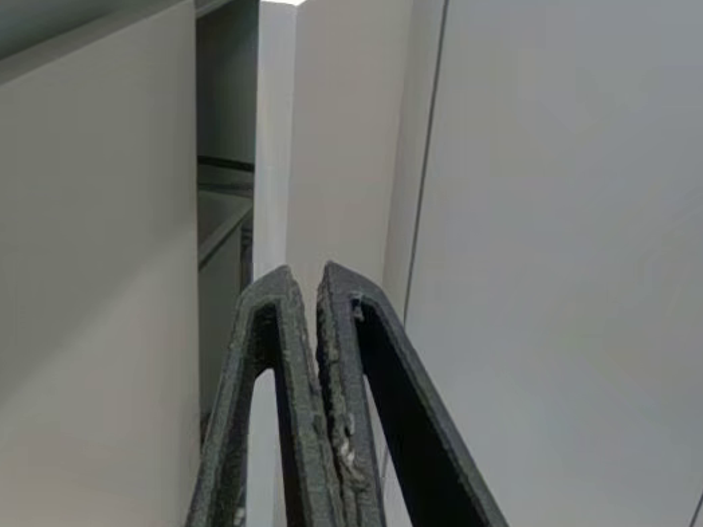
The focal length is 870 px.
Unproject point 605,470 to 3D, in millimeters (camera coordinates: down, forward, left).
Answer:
(217, 939, -260)

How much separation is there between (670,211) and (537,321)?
16.1 centimetres

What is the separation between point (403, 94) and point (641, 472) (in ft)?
1.511

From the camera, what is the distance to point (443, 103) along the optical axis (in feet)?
2.642

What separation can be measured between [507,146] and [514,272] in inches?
5.00

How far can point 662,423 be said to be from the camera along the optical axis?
89.7 cm

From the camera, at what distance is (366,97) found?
1.985ft

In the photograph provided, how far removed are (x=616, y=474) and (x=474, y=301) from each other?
244mm

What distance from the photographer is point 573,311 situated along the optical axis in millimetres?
866

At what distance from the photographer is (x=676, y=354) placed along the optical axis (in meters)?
0.858

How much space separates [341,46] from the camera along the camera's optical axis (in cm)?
50.8

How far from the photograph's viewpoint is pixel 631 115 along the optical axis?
767 millimetres

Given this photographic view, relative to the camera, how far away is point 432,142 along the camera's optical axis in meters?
0.826

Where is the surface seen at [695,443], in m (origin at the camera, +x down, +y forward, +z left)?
(0.178, 0.894, -0.331)

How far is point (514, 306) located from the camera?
2.891 ft

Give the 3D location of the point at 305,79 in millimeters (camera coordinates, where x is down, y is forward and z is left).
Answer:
(-92, 444, 26)
